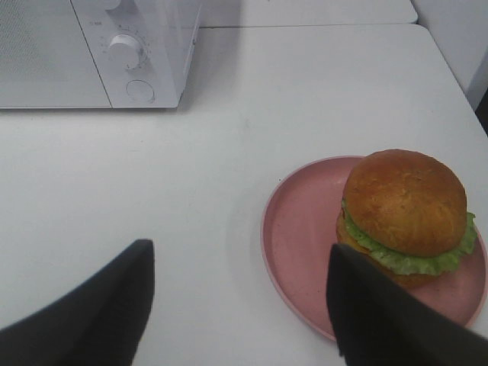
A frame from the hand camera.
### Compared with the jaws, is the pink plate at <293, 229> on the left or the right? Answer in JSON.
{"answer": "right"}

### How deep is the burger at <404, 210> relative to the fingertips, in the gripper's pointing direction? (Unit: centimeters) Answer in JSON.
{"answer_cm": 17.2}

### Looking down the gripper's axis, how far ahead of the tips is the pink plate at <293, 229>? (Unit: centimeters) Answer in JSON.
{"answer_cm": 25.0}

### Which way, and how far, should the hand shift sideways to be centered on the burger at <404, 210>? (Unit: centimeters) Answer in JSON. Use signs: + is right.
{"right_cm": 13.2}

